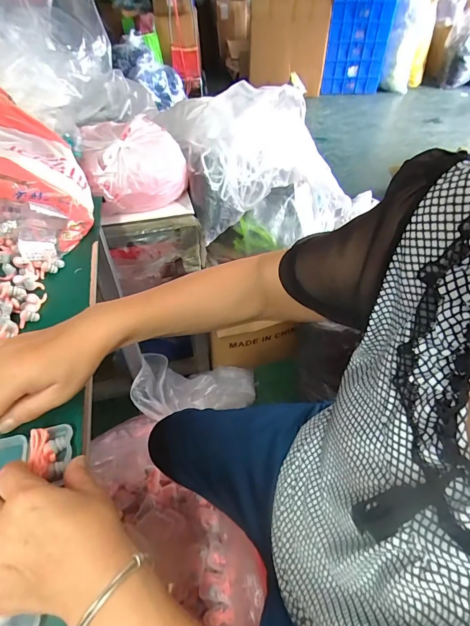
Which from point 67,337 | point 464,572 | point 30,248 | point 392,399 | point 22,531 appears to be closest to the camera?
point 464,572

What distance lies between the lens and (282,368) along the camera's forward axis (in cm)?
125.7

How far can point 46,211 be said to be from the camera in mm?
468

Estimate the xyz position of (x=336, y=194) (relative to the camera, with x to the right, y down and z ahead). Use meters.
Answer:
(0.312, -0.364, 1.086)

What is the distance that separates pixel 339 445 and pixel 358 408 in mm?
39

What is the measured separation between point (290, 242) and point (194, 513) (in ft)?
2.134

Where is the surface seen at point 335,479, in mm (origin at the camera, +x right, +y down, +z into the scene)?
(89, 147, 312)

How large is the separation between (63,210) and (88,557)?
0.439 m

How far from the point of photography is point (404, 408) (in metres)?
0.244

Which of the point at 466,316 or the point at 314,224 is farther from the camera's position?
the point at 314,224

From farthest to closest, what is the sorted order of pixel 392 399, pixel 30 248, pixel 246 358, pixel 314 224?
1. pixel 246 358
2. pixel 314 224
3. pixel 30 248
4. pixel 392 399

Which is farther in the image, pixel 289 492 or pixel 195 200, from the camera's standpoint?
pixel 195 200

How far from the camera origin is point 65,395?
0.988 ft

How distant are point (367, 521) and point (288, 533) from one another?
0.131 meters

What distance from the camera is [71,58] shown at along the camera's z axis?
794 mm

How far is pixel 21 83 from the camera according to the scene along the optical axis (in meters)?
0.761

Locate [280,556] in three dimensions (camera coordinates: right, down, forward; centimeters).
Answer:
(4.4, 24.0, 34.8)

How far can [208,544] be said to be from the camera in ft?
1.998

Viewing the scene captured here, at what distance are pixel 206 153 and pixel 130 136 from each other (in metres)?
0.163

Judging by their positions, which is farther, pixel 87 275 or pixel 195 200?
pixel 195 200

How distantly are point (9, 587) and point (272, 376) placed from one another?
1.065 meters

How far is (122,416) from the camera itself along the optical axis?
1112 millimetres

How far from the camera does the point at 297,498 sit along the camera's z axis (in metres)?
0.357
